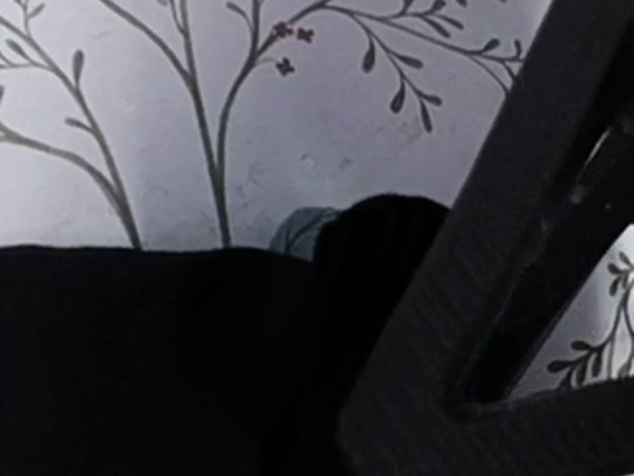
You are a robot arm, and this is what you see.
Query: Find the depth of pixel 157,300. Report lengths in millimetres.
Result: I'd say 102 millimetres.
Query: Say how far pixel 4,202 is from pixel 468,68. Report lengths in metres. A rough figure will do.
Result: About 0.11 metres apart.
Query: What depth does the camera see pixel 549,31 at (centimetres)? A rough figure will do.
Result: It's roughly 7 centimetres from the lens.
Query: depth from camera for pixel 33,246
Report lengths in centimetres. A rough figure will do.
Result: Close to 10 centimetres.
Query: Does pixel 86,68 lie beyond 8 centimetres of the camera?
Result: Yep.
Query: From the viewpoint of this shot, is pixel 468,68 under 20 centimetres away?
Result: Yep.
